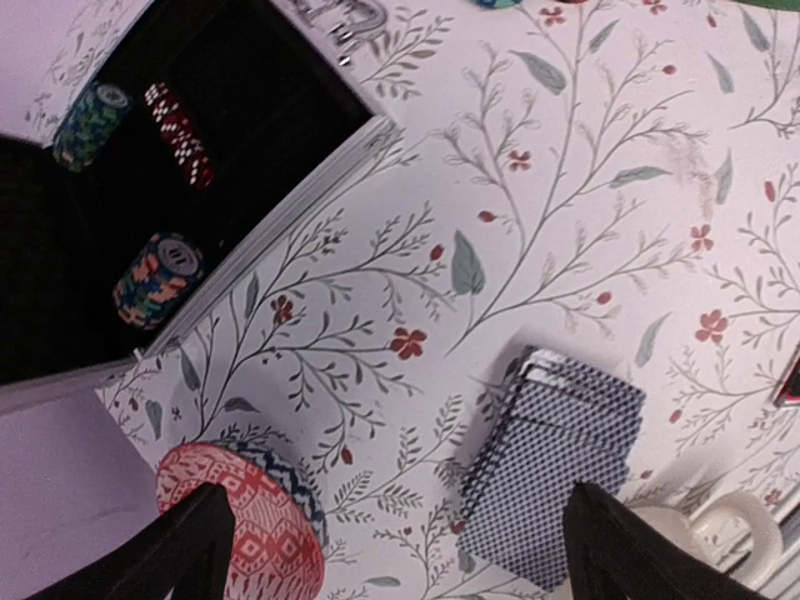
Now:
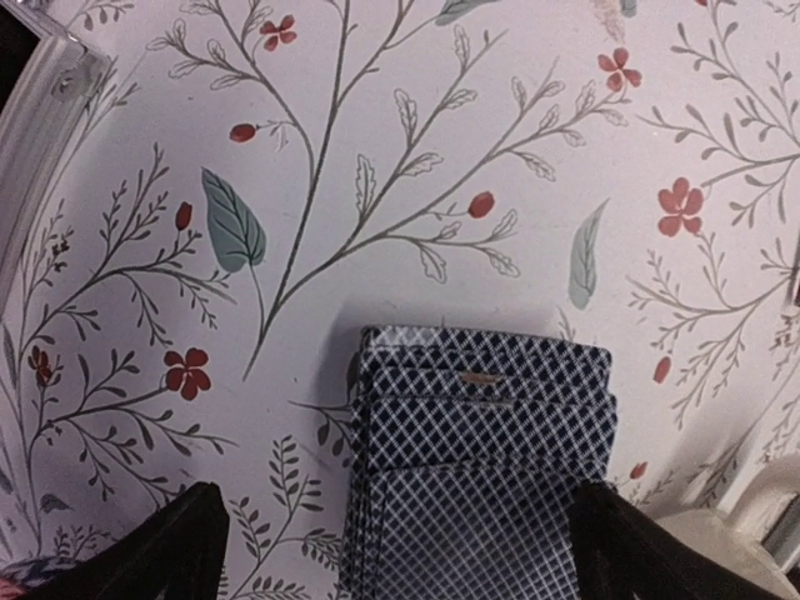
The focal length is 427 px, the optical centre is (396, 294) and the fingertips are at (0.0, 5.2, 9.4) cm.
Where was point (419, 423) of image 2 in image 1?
[542, 401]
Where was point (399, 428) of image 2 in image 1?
[532, 400]
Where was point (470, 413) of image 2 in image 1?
[568, 403]
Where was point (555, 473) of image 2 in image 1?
[601, 450]
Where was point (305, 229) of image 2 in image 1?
[509, 283]
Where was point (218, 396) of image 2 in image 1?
[423, 362]
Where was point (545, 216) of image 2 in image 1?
[635, 313]
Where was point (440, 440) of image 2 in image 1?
[550, 413]
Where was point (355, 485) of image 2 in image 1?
[497, 426]
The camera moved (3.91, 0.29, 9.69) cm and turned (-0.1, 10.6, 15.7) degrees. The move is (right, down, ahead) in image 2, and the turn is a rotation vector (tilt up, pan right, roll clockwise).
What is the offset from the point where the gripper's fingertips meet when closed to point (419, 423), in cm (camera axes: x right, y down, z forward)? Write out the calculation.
Match in image 1: (542, 401)
Lens distortion: too large to triangulate
Depth by eye ≈ 9.8 cm
Right of the camera = (x − centre x) × depth ÷ focal length = (419 − 396) × 9.8 ÷ 427 = 0.5 cm
Down from the camera = (y − centre y) × depth ÷ focal length = (423 − 294) × 9.8 ÷ 427 = 3.0 cm
Offset = (right, down, depth) − fingertips = (0.5, 3.0, 9.8) − (0.0, 5.2, 9.4) = (0.5, -2.2, 0.4) cm
Between the fingers? maybe
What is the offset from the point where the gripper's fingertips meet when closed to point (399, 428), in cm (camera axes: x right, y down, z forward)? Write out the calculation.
Match in image 1: (532, 400)
Lens distortion: too large to triangulate
Depth by eye ≈ 9.8 cm
Right of the camera = (x − centre x) × depth ÷ focal length = (399 − 396) × 9.8 ÷ 427 = 0.1 cm
Down from the camera = (y − centre y) × depth ÷ focal length = (428 − 294) × 9.8 ÷ 427 = 3.1 cm
Offset = (right, down, depth) − fingertips = (0.1, 3.1, 9.8) − (0.0, 5.2, 9.4) = (0.1, -2.1, 0.4) cm
Between the fingers? maybe
